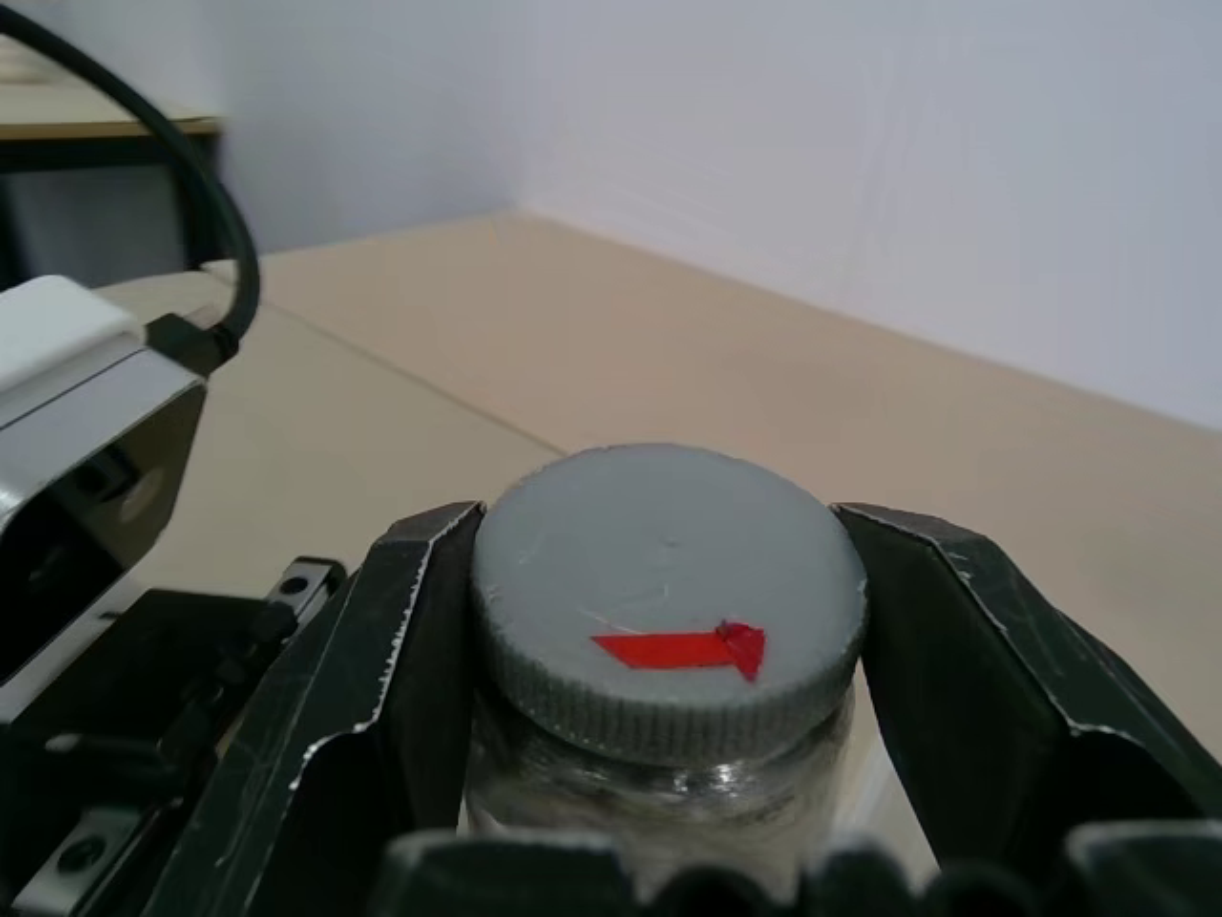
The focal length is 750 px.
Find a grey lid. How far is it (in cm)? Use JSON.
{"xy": [646, 539], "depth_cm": 8.8}
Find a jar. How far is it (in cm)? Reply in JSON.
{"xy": [673, 597], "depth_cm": 8.0}
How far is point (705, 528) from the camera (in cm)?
9.0
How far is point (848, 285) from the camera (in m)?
0.72
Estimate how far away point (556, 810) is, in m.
0.08
